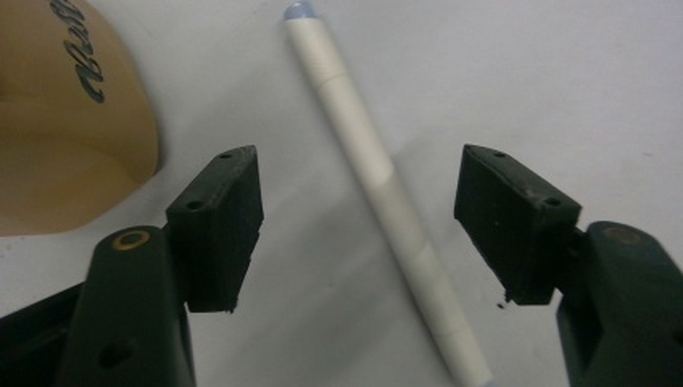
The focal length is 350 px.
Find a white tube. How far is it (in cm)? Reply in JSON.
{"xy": [421, 265], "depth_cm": 12.8}
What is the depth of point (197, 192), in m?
0.079
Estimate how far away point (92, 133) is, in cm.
9.3
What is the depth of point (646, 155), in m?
0.126
